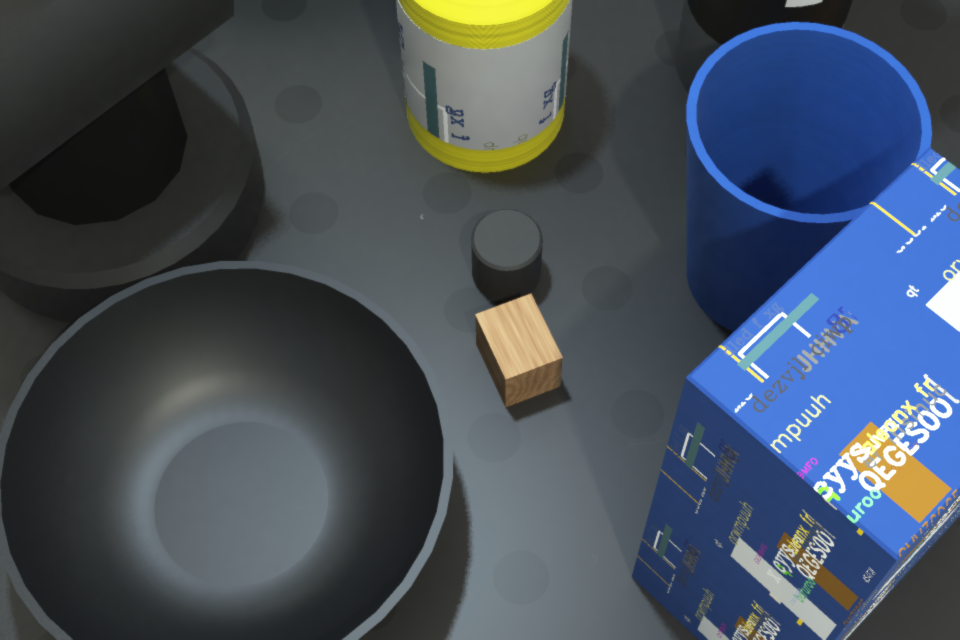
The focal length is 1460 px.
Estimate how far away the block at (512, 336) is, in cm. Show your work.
Actual size ≈ 3.3 cm
Opposite edges: (498, 306), (538, 393)
Apparent size = √((538 − 498)² + (393 − 306)²) = 96 px
Distance from the camera = focal length × actual size / apparent size = 1460 × 3.3 / 96 = 50.2 cm
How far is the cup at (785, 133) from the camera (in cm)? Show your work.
Actual size ≈ 8.2 cm
Opposite edges: (687, 226), (877, 46)
Apparent size = √((877 − 687)² + (226 − 46)²) = 262 px
Distance from the camera = focal length × actual size / apparent size = 1460 × 8.2 / 262 = 45.7 cm
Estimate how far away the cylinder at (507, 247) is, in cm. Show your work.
Actual size ≈ 3.3 cm
Opposite edges: (507, 209), (507, 300)
Apparent size = 300 − 209 = 91 px
Distance from the camera = focal length × actual size / apparent size = 1460 × 3.3 / 91 = 52.9 cm
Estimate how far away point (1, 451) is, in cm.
45.7
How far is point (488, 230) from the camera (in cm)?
51.1
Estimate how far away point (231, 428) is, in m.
0.499
